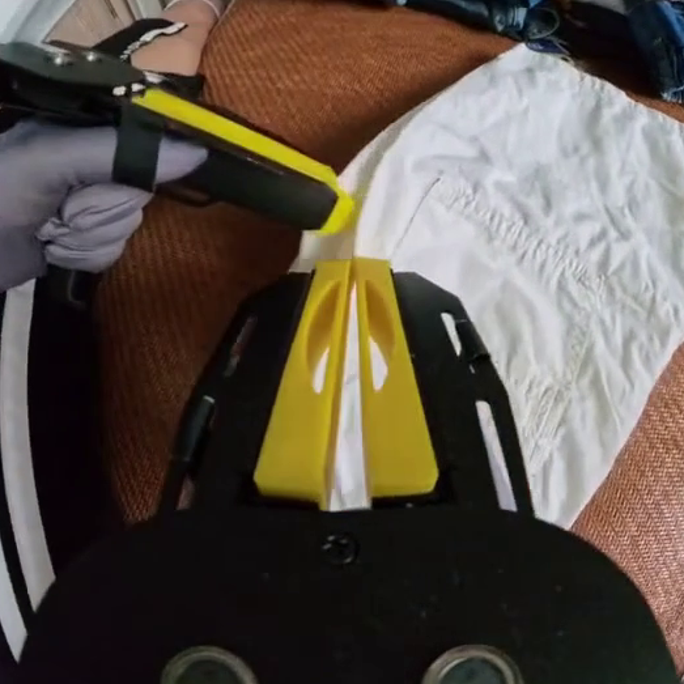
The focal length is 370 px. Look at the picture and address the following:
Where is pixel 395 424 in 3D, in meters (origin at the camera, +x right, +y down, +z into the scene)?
(0.011, 0.017, 0.074)

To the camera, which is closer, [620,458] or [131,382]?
[620,458]

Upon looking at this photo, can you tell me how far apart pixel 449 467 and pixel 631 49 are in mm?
434

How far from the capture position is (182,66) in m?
0.275

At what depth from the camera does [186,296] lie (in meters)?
0.250

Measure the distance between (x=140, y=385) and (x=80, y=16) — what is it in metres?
1.402

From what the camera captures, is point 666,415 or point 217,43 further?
point 217,43

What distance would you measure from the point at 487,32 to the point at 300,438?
0.420 metres

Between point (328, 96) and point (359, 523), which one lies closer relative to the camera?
point (359, 523)

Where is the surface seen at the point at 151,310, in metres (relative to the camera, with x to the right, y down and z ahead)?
(-0.140, -0.018, 0.250)

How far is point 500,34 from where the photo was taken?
26.6 centimetres

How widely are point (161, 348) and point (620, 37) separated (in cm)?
51.3

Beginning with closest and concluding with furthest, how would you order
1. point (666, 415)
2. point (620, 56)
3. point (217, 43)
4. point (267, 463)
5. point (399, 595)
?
1. point (399, 595)
2. point (267, 463)
3. point (666, 415)
4. point (620, 56)
5. point (217, 43)

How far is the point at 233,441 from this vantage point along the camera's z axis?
0.233ft

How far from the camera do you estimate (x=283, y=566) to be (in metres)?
0.050

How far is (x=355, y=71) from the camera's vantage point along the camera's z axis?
0.272 metres

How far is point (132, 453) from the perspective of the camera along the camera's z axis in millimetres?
230

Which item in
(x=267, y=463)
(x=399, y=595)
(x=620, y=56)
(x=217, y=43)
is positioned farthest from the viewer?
(x=217, y=43)

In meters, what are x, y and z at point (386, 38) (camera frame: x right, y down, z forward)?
(0.041, -0.295, 0.277)

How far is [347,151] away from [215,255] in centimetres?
12.9

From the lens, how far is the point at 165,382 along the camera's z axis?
23.9 centimetres

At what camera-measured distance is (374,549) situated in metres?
0.052

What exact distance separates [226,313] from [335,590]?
21.8 cm
